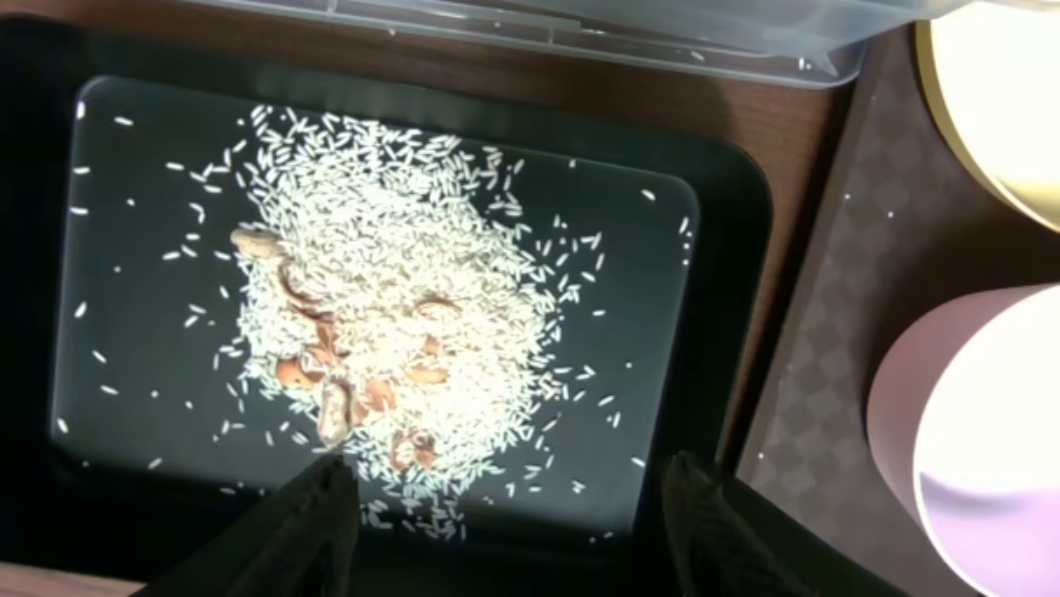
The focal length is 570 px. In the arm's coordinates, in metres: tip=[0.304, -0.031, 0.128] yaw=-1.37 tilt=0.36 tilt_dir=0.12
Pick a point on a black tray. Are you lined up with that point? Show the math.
Black tray: at (109, 520)
Going straight down, the gripper lands at: (492, 336)
Offset right in the image ≈ -0.152 m
Offset up in the image ≈ -0.075 m
Image right, in the arm's axes = (cos(yaw), sin(yaw)) = (cos(-1.37), sin(-1.37)) = (0.199, -0.980)
Image up, in the arm's axes = (-sin(yaw), cos(yaw)) = (0.980, 0.199)
Move = offset right × image right + offset up × image up = -0.152 × (0.199, -0.980) + (-0.075) × (0.980, 0.199) = (-0.104, 0.134) m
New position = tip + move = (0.304, -0.031) + (-0.104, 0.134) = (0.200, 0.103) m
Length of the move = √((-0.104)² + 0.134²) = 0.170 m
Lined up (within 0.02 m)? 0.170 ≥ 0.02, so no
